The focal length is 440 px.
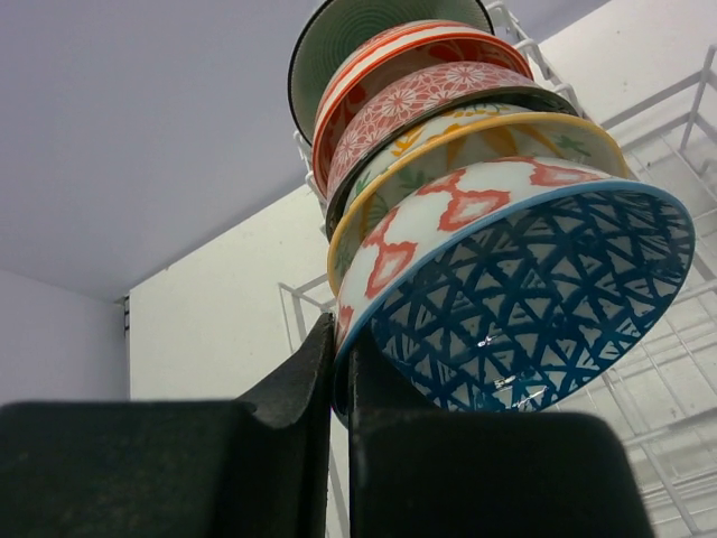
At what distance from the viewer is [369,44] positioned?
0.614 ft

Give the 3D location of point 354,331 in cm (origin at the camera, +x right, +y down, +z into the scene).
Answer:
(-0.3, 1.5, 11.5)

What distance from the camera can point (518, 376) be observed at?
18.8cm

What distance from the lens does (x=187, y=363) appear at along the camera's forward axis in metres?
0.62

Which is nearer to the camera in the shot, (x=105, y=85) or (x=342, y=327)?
(x=342, y=327)

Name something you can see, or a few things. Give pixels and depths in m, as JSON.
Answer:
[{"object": "blue mosaic bowl", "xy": [527, 303], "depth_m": 0.182}]

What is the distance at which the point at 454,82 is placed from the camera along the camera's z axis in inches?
6.02

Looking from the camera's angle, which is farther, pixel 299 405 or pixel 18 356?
pixel 18 356

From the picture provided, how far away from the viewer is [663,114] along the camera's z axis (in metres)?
0.44

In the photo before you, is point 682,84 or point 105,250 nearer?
point 682,84

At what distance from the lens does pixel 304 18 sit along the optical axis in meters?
0.46

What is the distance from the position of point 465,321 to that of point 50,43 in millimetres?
471

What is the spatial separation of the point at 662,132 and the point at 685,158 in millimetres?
36

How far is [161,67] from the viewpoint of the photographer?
45.6 centimetres

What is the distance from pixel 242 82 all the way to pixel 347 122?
36.8cm

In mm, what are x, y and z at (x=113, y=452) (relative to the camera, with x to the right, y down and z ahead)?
(-19, 13, 32)

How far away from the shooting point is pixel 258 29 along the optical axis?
0.45m

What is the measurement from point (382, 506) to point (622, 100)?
0.55 m
